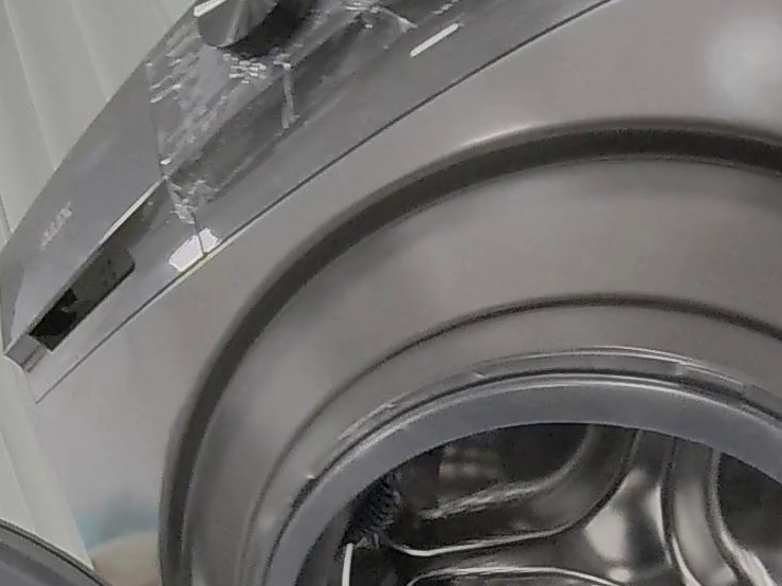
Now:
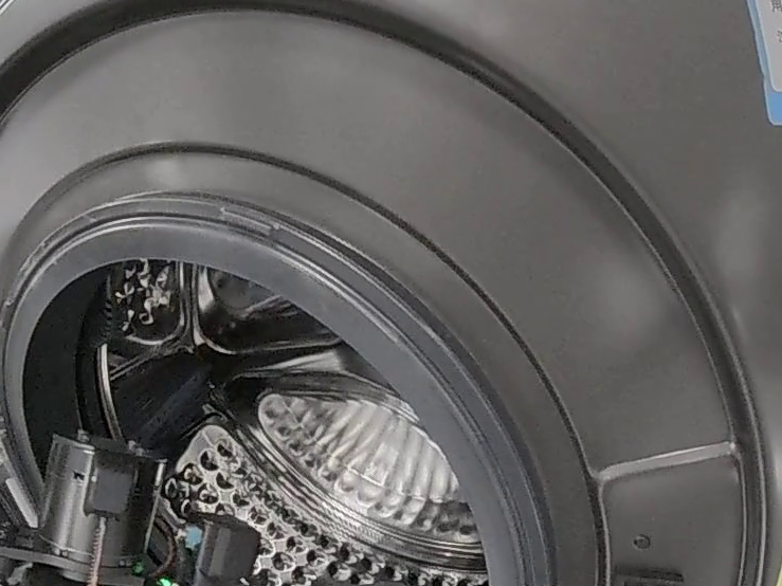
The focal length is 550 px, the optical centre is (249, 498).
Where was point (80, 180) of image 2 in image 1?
[447, 334]
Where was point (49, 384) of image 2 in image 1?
[313, 579]
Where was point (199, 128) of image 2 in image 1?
[643, 277]
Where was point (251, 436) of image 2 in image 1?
out of view
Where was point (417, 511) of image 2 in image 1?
out of view
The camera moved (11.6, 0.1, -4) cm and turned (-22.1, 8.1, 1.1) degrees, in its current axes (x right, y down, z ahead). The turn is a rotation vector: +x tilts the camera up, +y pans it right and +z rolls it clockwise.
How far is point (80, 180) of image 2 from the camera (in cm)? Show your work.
Match in image 1: (447, 334)
Lens distortion: too large to triangulate
Estimated depth ≈ 19.9 cm
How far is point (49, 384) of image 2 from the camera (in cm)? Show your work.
Match in image 1: (313, 579)
Lens distortion: too large to triangulate
Estimated depth ≈ 32.4 cm
